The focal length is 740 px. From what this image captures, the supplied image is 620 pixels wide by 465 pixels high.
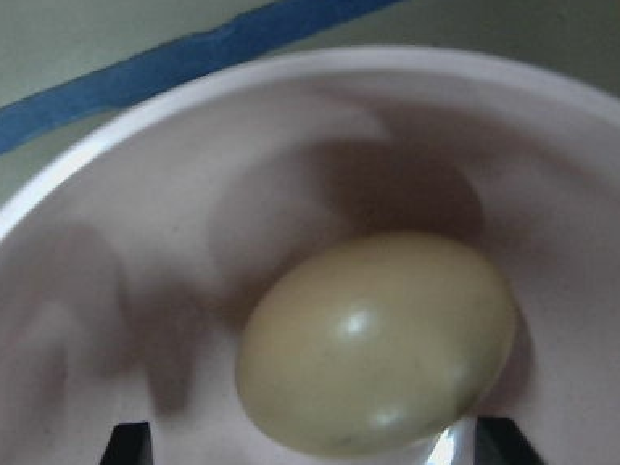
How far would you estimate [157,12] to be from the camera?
162mm

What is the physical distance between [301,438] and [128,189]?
2.28 inches

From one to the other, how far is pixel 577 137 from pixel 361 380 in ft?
0.189

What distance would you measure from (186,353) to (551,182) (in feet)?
0.280

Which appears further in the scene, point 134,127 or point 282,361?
point 282,361

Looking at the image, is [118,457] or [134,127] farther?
[118,457]

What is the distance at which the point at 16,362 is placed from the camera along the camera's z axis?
130 mm

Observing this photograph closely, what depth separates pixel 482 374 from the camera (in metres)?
0.143

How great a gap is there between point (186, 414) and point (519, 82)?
10.5cm

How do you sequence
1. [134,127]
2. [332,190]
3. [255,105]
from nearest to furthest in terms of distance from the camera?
[134,127], [255,105], [332,190]

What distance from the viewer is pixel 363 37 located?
166mm

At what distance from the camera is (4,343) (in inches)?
4.90

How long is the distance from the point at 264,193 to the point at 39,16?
0.065 m

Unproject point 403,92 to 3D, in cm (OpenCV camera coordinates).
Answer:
(1.5, -2.3, 12.1)

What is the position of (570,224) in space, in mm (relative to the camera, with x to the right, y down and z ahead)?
(48, -2, 141)

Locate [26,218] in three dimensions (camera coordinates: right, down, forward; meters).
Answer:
(-0.042, -0.002, 0.107)

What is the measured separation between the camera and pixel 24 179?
0.167 m

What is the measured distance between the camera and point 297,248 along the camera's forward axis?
0.540ft

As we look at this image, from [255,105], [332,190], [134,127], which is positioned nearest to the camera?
[134,127]

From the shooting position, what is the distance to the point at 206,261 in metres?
0.161

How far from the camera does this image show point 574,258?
0.147 metres

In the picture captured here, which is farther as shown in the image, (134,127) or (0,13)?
(0,13)

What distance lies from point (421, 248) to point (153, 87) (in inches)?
2.74
